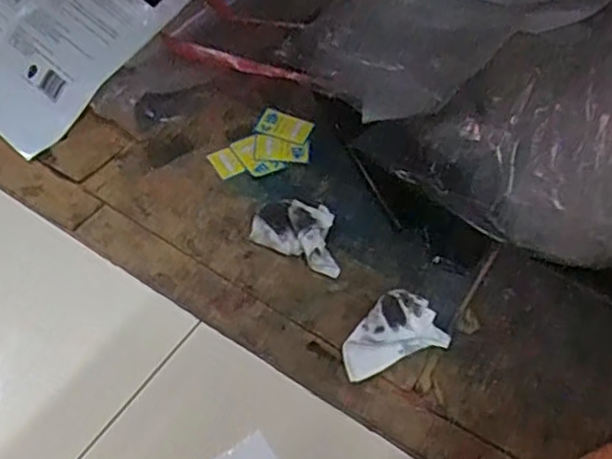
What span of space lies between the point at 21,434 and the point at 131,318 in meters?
0.132

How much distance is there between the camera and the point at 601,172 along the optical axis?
0.595 meters

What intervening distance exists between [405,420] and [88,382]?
27.5 centimetres

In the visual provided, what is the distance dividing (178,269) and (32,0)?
1.307 ft

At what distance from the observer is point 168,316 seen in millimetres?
613

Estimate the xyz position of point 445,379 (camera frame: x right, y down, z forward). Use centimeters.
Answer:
(12.4, 13.4, 59.6)

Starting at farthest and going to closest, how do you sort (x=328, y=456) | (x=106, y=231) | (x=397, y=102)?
(x=397, y=102) > (x=106, y=231) > (x=328, y=456)

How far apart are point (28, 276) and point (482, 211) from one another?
45.3 centimetres

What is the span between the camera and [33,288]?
0.631m

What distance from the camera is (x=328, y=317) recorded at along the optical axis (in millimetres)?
626

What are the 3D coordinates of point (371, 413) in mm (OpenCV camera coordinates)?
(56, 158, 574)

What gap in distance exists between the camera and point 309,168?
728 millimetres

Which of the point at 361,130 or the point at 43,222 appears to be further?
the point at 361,130

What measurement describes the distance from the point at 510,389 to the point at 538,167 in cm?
20.9

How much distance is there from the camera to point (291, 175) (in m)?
0.719

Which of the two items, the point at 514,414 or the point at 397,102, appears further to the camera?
the point at 397,102

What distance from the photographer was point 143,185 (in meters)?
0.704

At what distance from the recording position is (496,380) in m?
0.600

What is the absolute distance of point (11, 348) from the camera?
0.592 meters

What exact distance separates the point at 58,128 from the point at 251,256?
263 millimetres

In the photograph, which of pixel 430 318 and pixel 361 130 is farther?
pixel 361 130

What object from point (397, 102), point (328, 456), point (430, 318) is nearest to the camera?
point (328, 456)

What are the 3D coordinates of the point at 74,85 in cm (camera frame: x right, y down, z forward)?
(-25.7, -16.0, 74.2)
